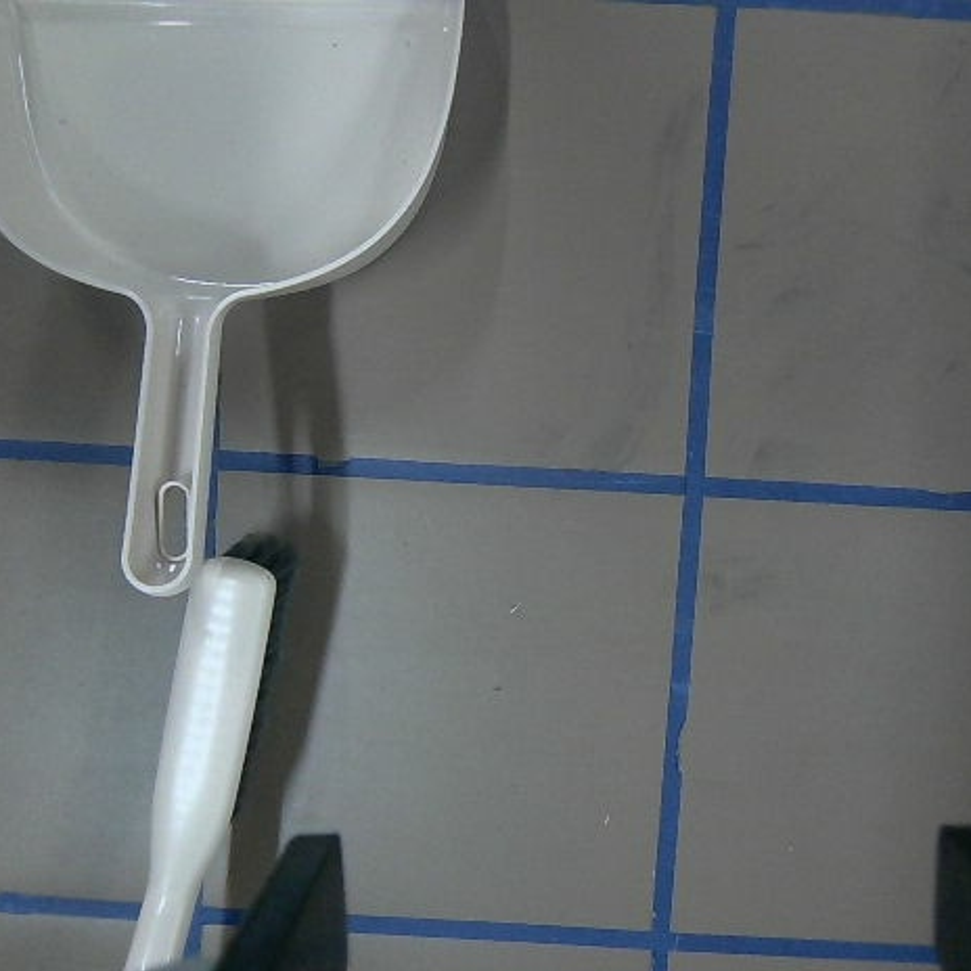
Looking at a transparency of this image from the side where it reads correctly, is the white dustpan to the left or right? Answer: left
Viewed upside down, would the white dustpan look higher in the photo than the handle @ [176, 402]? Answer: no
